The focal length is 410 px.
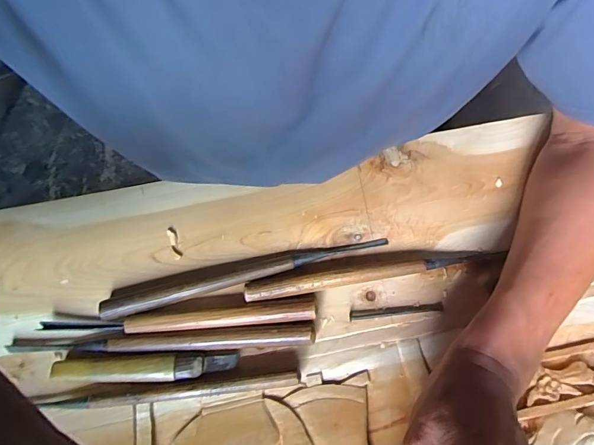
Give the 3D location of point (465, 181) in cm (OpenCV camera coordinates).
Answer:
(16.0, -3.9, 38.1)

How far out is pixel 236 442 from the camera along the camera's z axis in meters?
0.319

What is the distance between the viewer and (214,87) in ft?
0.897

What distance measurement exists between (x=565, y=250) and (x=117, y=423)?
0.367 meters

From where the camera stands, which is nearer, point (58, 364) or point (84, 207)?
point (58, 364)

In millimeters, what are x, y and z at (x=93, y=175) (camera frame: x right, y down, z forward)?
(-473, -111, 1019)

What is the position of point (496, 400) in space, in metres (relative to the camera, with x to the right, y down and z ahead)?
(0.127, 0.113, 0.254)

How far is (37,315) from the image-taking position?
0.372m

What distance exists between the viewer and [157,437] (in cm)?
33.2

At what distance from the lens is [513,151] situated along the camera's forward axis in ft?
1.251

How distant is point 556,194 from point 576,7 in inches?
5.40

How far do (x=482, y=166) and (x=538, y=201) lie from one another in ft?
0.233

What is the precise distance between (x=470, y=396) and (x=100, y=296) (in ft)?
1.007

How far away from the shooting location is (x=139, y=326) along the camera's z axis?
35.5 cm

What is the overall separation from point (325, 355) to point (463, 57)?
0.815 feet

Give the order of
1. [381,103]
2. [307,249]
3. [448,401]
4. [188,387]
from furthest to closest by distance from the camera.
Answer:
1. [307,249]
2. [188,387]
3. [381,103]
4. [448,401]

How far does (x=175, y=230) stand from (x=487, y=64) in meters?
0.288

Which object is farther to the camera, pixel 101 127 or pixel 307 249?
pixel 307 249

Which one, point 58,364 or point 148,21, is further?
point 58,364

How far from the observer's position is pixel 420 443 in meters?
0.250

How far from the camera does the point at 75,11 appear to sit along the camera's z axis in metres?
0.221

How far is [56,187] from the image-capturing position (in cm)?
103.6

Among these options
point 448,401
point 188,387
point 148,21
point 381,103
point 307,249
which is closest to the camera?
point 148,21
